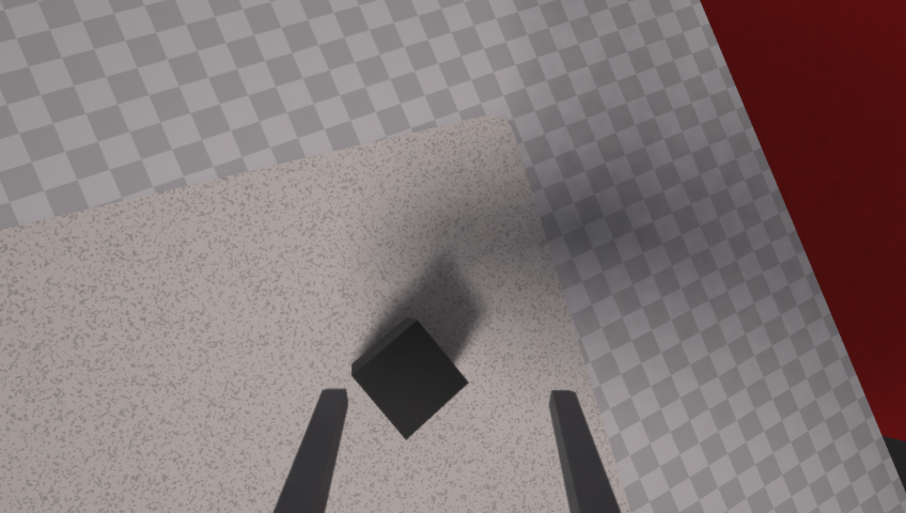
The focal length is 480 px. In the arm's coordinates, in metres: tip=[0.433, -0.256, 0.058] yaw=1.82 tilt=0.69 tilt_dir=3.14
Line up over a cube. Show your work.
Cube: pixel (408, 376)
Where the gripper would land if lowered vertically: (425, 371)
Error right in the image ≈ -0.007 m
Error up in the image ≈ -0.002 m
Image right, in the arm's axes = (cos(yaw), sin(yaw)) = (cos(1.82), sin(1.82)) = (-0.247, 0.969)
Image up, in the arm's axes = (-sin(yaw), cos(yaw)) = (-0.969, -0.247)
Move = error right × image right + error up × image up = -0.007 × (-0.247, 0.969) + (-0.002) × (-0.969, -0.247) = (0.004, -0.006) m
Goal = tip + move = (0.433, -0.256) + (0.004, -0.006) = (0.437, -0.262) m
Length of the move = √(0.004² + (-0.006)²) = 0.007 m
Lined up before the move (within 0.02 m)? 0.007 < 0.02, so yes
